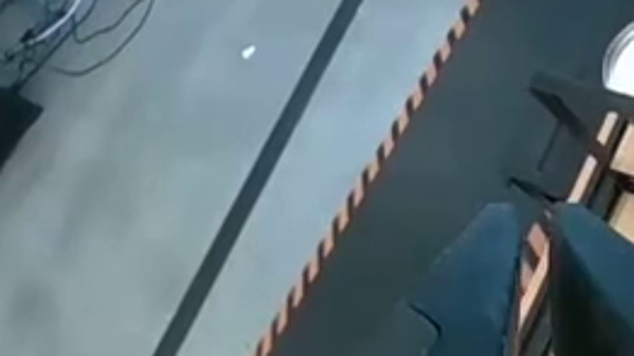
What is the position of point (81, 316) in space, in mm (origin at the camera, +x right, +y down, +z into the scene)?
(-614, 361, 2273)

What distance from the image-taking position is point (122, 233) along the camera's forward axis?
2304 millimetres

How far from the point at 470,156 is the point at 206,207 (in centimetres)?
77.8

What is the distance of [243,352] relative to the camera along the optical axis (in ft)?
6.15

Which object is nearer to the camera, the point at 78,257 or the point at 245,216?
the point at 245,216

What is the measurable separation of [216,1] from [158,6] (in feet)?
0.89

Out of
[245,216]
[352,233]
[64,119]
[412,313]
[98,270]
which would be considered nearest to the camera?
[412,313]

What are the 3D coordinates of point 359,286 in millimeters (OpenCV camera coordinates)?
(97, 231, 1715)

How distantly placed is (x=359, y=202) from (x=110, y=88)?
3.831 feet

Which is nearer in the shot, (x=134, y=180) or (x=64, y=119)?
(x=134, y=180)

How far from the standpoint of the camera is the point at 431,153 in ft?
5.65

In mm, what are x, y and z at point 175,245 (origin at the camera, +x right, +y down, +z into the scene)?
(-355, 170, 2153)

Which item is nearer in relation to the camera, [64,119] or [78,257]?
[78,257]

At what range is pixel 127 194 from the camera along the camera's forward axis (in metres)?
2.36

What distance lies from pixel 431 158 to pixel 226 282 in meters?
0.61

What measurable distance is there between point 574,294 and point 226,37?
7.657ft

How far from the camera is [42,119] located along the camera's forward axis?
2.78 meters

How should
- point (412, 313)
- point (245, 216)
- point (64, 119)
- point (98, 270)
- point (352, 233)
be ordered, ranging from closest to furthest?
point (412, 313)
point (352, 233)
point (245, 216)
point (98, 270)
point (64, 119)

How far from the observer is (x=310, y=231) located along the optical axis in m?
1.88

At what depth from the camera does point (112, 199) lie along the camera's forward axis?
2.39 m

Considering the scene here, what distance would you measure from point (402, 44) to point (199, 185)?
0.67 m

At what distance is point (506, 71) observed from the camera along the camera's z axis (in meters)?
1.68

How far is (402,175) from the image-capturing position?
5.743 ft
